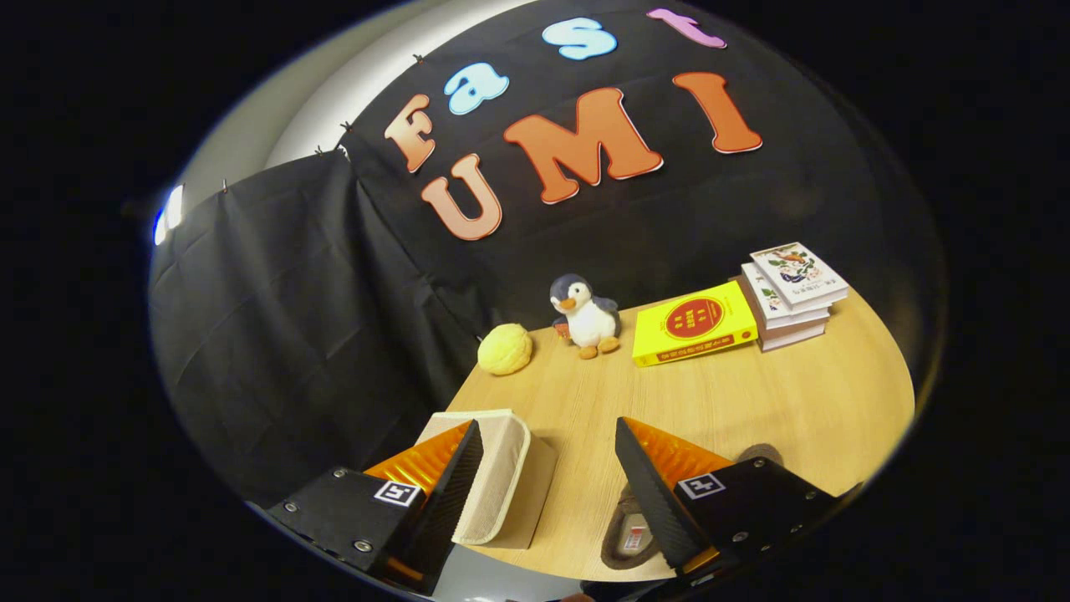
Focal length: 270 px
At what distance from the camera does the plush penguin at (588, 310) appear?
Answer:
25.9 inches
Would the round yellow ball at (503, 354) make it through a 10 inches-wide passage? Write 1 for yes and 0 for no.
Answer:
1
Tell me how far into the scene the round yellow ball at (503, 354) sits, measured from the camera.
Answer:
29.0 inches
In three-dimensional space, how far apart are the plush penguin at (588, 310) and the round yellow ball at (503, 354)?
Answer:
10.6 inches
